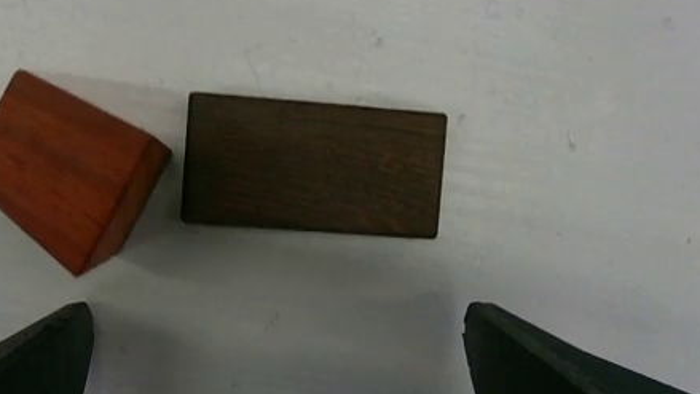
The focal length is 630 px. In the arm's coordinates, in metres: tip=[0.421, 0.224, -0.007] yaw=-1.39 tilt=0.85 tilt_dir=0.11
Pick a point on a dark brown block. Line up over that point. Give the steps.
Dark brown block: pixel (311, 166)
Where the gripper would land: (281, 300)
Offset right in the picture ≈ 0.006 m
Offset up in the picture ≈ 0.031 m
Picture right, in the arm's axes = (cos(yaw), sin(yaw)) = (cos(-1.39), sin(-1.39)) = (0.180, -0.984)
Picture up, in the arm's axes = (-sin(yaw), cos(yaw)) = (0.984, 0.180)
Move = offset right × picture right + offset up × picture up = 0.006 × (0.180, -0.984) + 0.031 × (0.984, 0.180) = (0.032, 0.000) m
Target = tip + move = (0.421, 0.224) + (0.032, 0.000) = (0.453, 0.224) m
Length of the move = √(0.032² + 0.000²) = 0.032 m
Lined up already (within 0.02 m)? 0.032 ≥ 0.02, so no
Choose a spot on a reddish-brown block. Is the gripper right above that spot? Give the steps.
Reddish-brown block: pixel (70, 169)
Where the gripper would land: (281, 300)
Offset right in the picture ≈ -0.043 m
Offset up in the picture ≈ 0.030 m
Picture right, in the arm's axes = (cos(yaw), sin(yaw)) = (cos(-1.39), sin(-1.39)) = (0.180, -0.984)
Picture up, in the arm's axes = (-sin(yaw), cos(yaw)) = (0.984, 0.180)
Move = offset right × picture right + offset up × picture up = -0.043 × (0.180, -0.984) + 0.030 × (0.984, 0.180) = (0.022, 0.048) m
Target = tip + move = (0.421, 0.224) + (0.022, 0.048) = (0.443, 0.272) m
Length of the move = √(0.022² + 0.048²) = 0.053 m
Lined up (within 0.02 m)? 0.053 ≥ 0.02, so no
